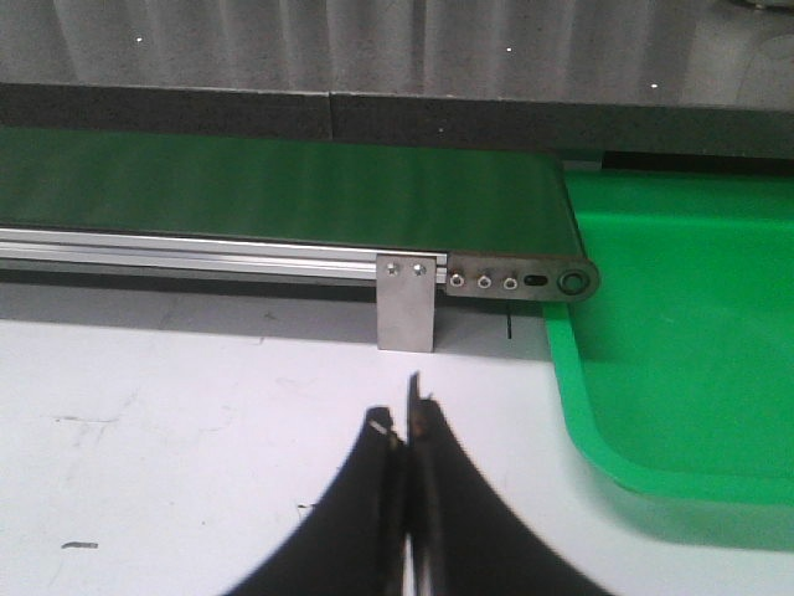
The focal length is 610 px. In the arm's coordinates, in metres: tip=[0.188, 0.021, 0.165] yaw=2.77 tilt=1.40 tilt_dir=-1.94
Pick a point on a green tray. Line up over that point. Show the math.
Green tray: pixel (682, 360)
Spot straight below the gripper: below the picture
Gap right in the picture ≈ 0.164 m
Gap up in the picture ≈ 0.205 m
Picture right, in the arm's axes = (cos(yaw), sin(yaw)) = (cos(2.77), sin(2.77)) = (-0.932, 0.363)
Picture up, in the arm's axes = (-sin(yaw), cos(yaw)) = (-0.363, -0.932)
Move = gap right * picture right + gap up * picture up = 0.164 * (-0.932, 0.363) + 0.205 * (-0.363, -0.932) = (-0.227, -0.132) m
New position = tip + move = (0.188, 0.021) + (-0.227, -0.132) = (-0.039, -0.111) m
Distance to move = sqrt((-0.227)^2 + (-0.132)^2) = 0.263 m
Lined up to begin with (within 0.02 m)? 0.263 >= 0.02, so no
